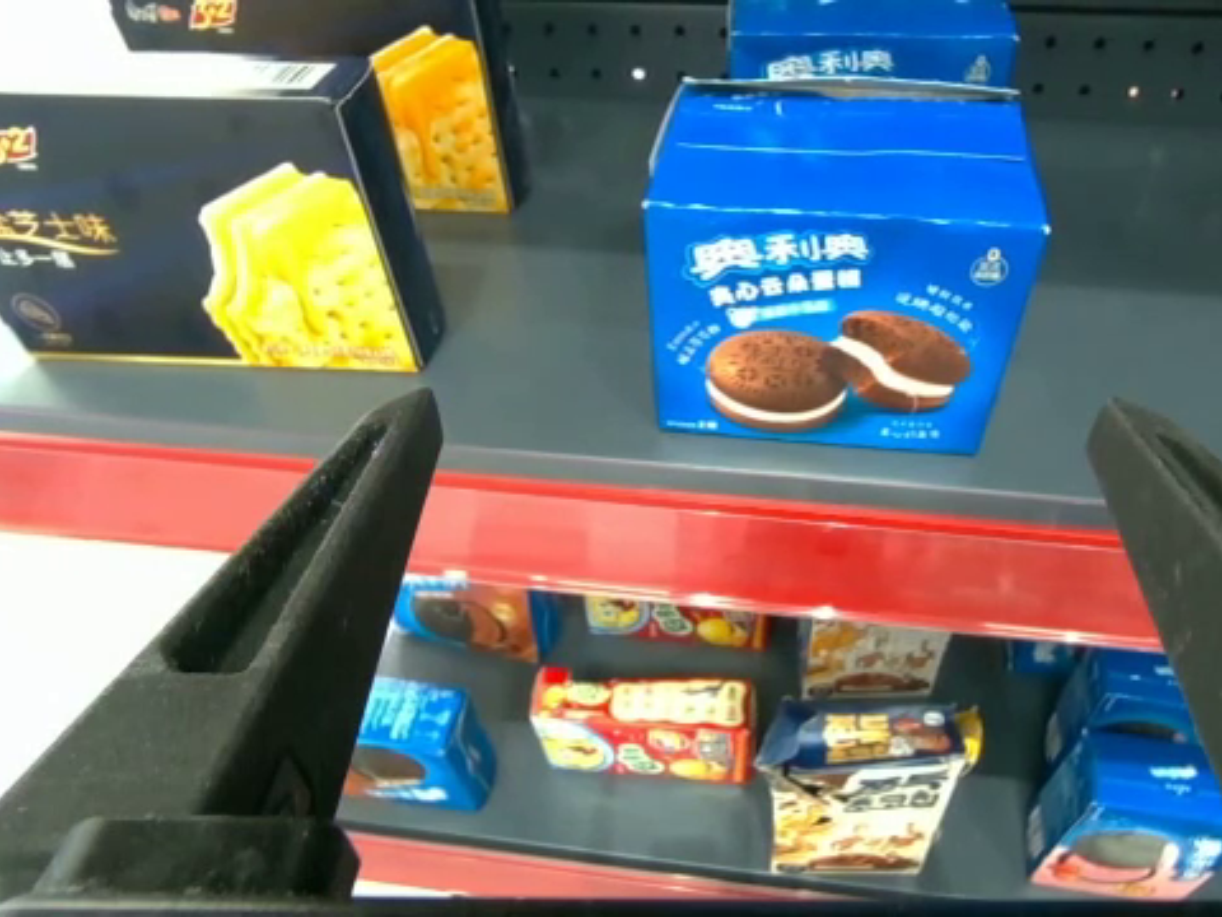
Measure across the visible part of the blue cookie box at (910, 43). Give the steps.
Real span ≈ 9.3 cm
Endpoints: (729, 43), (1017, 43)
Apparent span = 1017 − 729 = 288 px
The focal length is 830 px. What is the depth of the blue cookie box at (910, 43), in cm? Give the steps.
Depth = focal length × real span ÷ apparent span = 830 × 9.3 ÷ 288 = 26.8 cm
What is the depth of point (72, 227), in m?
0.257
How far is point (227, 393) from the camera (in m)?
0.284
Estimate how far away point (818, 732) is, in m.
0.455
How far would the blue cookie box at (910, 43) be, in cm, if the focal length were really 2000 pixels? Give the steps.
Depth = focal length × real span ÷ apparent span = 2000 × 9.3 ÷ 288 = 64.6 cm
